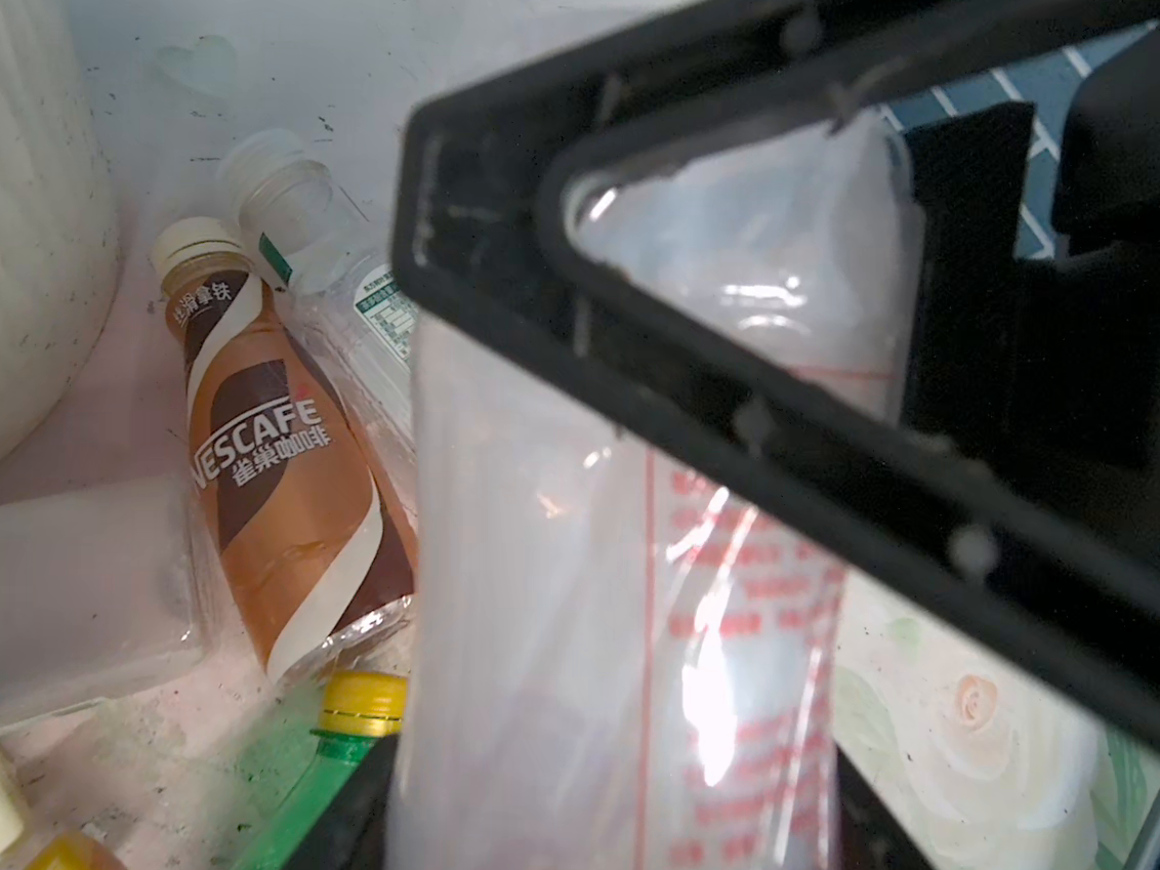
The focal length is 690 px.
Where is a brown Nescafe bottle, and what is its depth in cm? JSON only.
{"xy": [319, 546], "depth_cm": 21.3}
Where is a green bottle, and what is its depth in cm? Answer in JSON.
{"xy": [360, 717], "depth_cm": 21.9}
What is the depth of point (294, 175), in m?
0.27
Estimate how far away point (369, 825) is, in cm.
7.5
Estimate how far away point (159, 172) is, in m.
0.30
